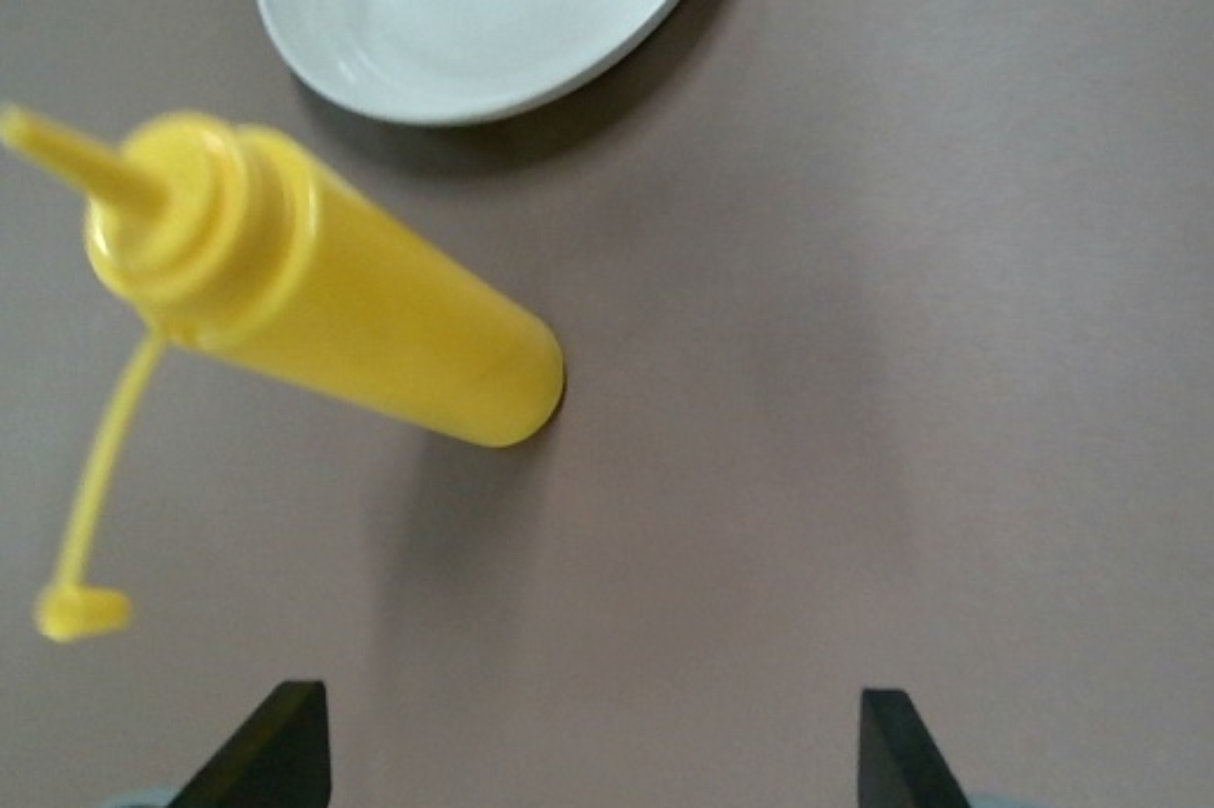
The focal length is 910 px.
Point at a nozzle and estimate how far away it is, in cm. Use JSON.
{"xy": [76, 158], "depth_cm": 15.4}
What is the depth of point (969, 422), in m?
0.27
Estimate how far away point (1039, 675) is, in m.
0.25
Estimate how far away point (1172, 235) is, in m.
0.26
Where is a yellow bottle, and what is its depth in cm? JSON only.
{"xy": [251, 258], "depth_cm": 17.1}
